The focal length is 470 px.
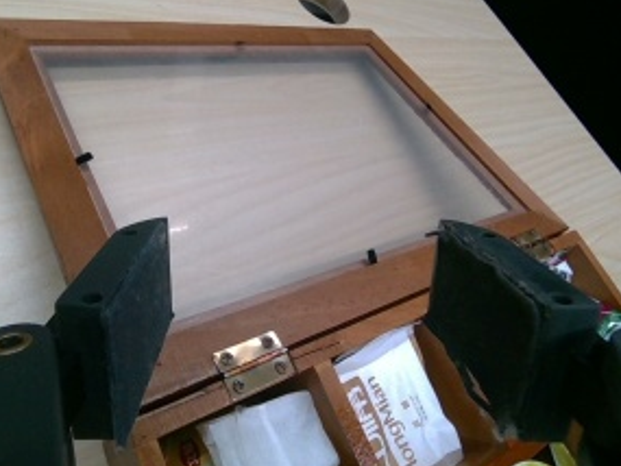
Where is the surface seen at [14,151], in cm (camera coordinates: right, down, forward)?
(-12.9, -3.6, 19.2)

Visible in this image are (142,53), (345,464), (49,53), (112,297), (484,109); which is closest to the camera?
(112,297)

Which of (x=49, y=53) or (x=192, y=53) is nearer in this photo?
(x=49, y=53)

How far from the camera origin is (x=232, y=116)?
0.27 m

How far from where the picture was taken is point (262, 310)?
16.1cm

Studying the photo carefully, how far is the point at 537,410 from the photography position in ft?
0.25

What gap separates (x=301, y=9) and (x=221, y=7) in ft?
0.23

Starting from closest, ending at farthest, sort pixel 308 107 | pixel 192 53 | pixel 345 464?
1. pixel 345 464
2. pixel 192 53
3. pixel 308 107

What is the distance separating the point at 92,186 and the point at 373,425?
0.14 meters

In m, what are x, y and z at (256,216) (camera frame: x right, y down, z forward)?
(-0.028, -0.008, 0.239)

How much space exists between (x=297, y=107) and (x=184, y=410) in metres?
0.21

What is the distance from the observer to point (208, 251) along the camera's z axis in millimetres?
215

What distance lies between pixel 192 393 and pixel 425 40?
385 millimetres

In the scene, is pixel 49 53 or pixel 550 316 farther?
pixel 49 53

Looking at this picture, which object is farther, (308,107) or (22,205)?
(308,107)

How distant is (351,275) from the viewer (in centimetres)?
18.9

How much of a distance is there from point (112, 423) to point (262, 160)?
8.02 inches

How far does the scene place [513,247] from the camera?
0.302ft

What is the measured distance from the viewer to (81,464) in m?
0.15

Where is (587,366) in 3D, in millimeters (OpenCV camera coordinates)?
(39, 19, 71)

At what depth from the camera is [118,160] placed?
0.706ft

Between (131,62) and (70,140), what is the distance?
9.1 cm

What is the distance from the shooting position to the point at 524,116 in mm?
439
